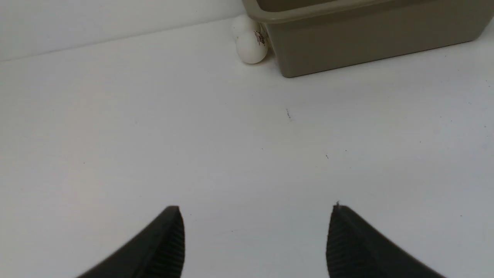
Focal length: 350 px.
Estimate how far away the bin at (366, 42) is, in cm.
41.5
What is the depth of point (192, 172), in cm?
33.8
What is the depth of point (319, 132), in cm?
35.3
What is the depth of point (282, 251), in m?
0.267
